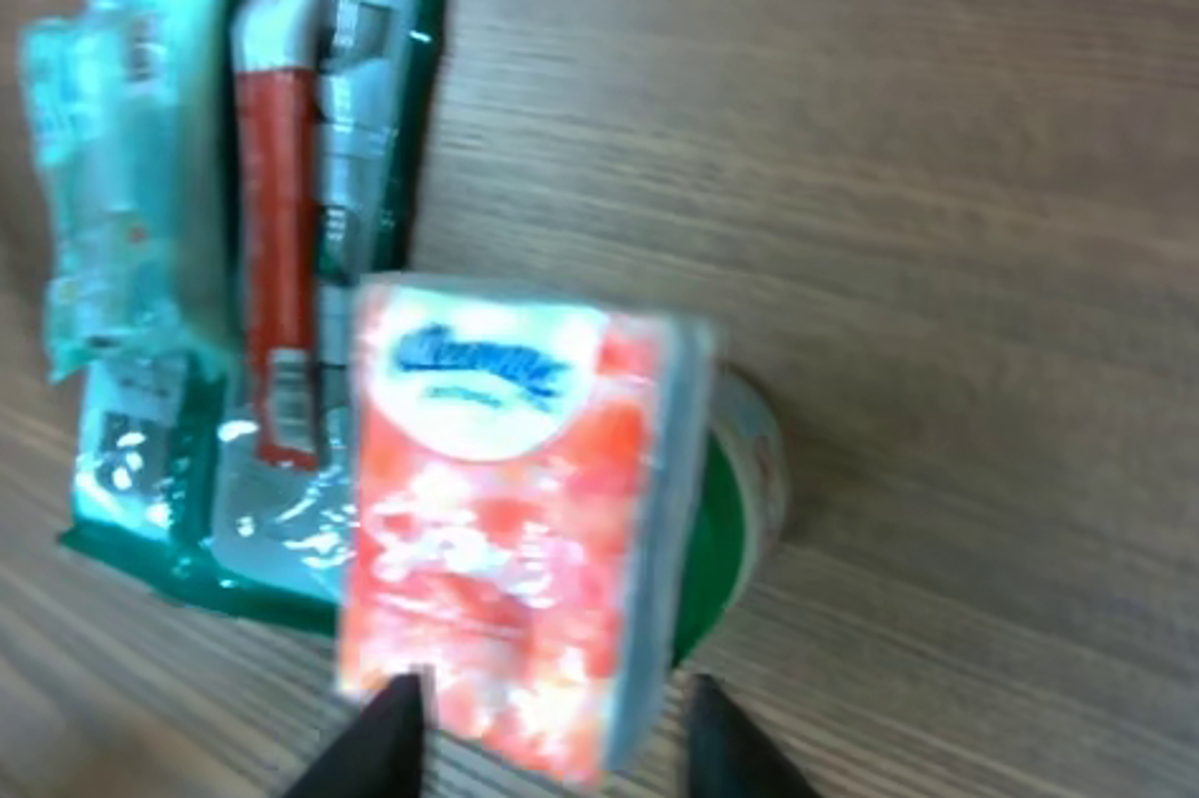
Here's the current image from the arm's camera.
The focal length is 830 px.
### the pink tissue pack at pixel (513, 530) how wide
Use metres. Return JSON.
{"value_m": 0.053}

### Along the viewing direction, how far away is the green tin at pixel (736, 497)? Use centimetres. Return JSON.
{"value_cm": 15.4}

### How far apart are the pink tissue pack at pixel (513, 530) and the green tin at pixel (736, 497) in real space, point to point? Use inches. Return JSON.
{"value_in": 2.0}

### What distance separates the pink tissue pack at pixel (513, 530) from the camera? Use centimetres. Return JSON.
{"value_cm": 12.3}

